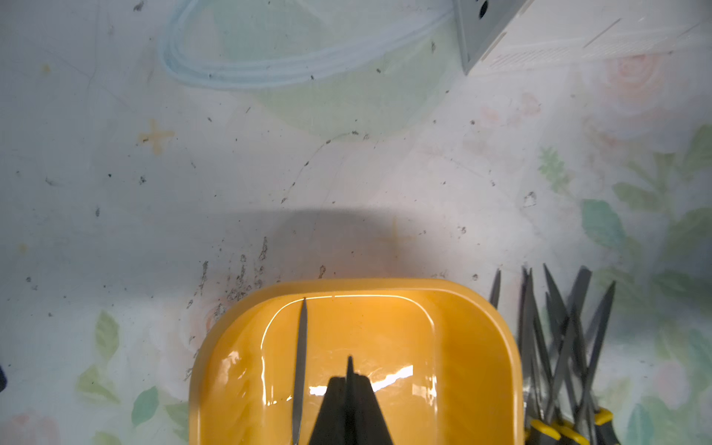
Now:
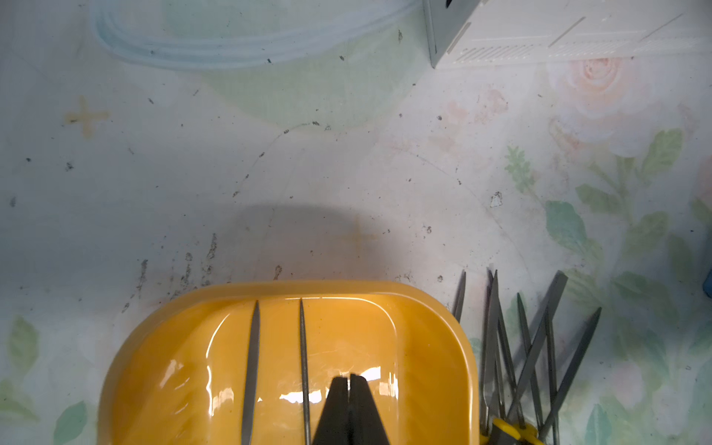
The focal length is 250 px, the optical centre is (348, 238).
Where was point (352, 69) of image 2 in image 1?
[388, 81]
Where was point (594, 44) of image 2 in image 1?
[630, 42]
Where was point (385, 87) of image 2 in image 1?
[419, 96]
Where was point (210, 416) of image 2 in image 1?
[264, 403]
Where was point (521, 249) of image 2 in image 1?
[555, 247]
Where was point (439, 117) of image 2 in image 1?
[472, 121]
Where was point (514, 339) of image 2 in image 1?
[548, 336]
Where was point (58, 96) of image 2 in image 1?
[133, 119]
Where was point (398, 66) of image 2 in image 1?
[431, 75]
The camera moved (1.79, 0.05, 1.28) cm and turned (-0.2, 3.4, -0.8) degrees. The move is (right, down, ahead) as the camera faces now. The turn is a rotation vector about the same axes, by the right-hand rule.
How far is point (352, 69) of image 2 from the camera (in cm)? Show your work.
Match in image 1: (388, 81)
Lens distortion: small, but non-square pixels can throw off triangulation
Estimated depth ≈ 18.1 cm
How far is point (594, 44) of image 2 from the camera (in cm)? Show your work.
Match in image 1: (630, 42)
Lens distortion: small, but non-square pixels can throw off triangulation
Estimated depth ≈ 18.7 cm
